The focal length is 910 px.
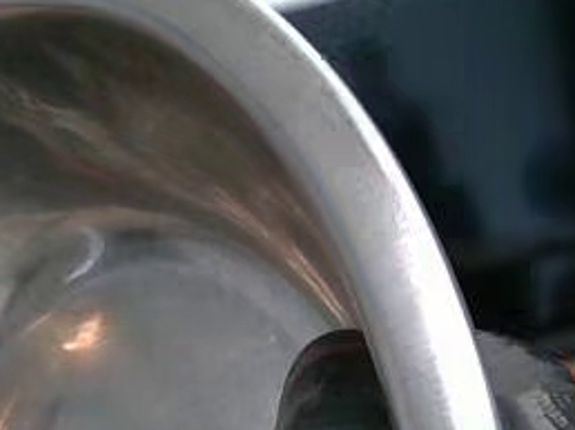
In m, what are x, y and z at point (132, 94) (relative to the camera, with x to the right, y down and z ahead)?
(-0.019, -0.014, 0.112)

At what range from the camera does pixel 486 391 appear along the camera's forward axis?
0.065m

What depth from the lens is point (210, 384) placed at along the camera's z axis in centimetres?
12.8

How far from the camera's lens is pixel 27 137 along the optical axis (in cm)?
13.2

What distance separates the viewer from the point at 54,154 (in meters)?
0.133

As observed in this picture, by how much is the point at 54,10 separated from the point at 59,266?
60 millimetres

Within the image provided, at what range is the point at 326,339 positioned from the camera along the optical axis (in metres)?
0.081

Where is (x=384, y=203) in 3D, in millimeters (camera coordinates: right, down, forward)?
(8, -1, 71)

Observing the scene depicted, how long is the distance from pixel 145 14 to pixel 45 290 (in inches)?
2.99

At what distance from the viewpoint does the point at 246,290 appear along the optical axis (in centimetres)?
12.5

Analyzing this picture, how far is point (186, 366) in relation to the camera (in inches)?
5.18

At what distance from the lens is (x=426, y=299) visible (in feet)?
0.221

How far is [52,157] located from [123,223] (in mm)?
15

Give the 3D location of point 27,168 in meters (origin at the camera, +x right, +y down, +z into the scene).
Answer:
(-0.039, -0.007, 0.138)

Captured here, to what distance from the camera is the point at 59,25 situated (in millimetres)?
104

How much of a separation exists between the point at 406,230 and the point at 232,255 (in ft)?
0.191
